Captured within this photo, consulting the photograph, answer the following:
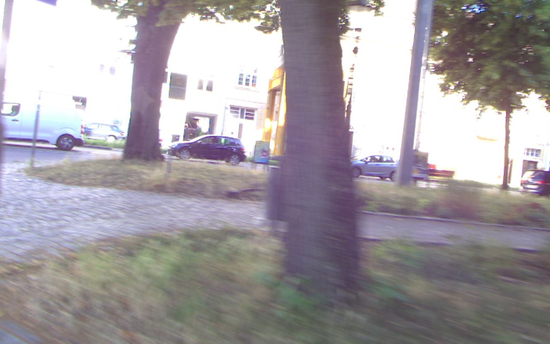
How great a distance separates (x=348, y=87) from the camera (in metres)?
3.04

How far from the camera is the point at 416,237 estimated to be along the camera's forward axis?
5493 mm

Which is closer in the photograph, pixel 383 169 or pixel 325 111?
pixel 325 111

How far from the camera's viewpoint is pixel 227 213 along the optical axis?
665 cm

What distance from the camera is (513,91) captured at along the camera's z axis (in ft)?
40.9

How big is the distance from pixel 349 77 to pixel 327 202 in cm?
87

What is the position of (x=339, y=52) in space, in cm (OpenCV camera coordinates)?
(45, -80, 298)

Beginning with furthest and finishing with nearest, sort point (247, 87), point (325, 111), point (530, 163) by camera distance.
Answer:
point (530, 163) > point (247, 87) > point (325, 111)

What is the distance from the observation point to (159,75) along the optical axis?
11208 millimetres

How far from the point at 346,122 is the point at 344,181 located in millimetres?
394

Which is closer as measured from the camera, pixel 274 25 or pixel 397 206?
pixel 274 25

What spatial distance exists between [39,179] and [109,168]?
4.69 ft

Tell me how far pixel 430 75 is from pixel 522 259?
1280 cm

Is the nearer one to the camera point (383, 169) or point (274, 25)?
point (274, 25)

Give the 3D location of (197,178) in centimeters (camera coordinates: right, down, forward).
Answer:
(-158, 12, 920)

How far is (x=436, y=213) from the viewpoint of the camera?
26.3 feet

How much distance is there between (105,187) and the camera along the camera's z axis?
8.30 meters

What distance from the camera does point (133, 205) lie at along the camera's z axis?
6.94m

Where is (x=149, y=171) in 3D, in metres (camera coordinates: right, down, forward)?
(-2.72, -0.02, 9.77)

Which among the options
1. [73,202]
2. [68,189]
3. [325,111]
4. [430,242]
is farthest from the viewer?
[68,189]

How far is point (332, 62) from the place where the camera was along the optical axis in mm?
2937

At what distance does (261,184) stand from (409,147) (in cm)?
519

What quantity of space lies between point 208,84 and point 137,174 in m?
36.2
